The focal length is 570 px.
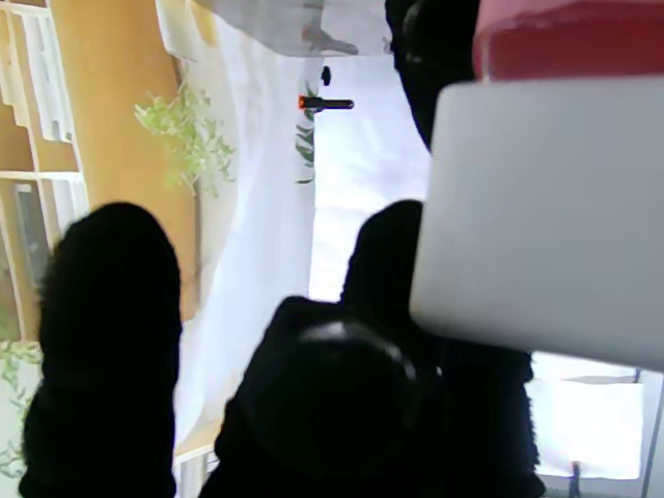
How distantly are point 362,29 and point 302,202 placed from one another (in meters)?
0.29

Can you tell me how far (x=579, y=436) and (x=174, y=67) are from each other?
64.85 inches

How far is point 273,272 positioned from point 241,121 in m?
0.22

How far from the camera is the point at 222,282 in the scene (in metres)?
0.66

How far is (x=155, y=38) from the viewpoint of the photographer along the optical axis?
0.58 meters

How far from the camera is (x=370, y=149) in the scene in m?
1.09

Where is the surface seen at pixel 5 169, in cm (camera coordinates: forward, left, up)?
(39.1, 22.1, 5.3)

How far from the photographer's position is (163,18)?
608mm

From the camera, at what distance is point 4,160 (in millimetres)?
390

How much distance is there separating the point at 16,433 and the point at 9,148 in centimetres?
19.3

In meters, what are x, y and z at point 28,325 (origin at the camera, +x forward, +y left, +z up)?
(0.385, 0.206, -0.052)

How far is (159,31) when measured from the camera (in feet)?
1.95

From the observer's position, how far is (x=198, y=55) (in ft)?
2.15

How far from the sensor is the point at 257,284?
0.77 m

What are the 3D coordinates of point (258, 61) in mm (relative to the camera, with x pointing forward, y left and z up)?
(804, 101, 259)

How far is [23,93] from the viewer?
16.36 inches
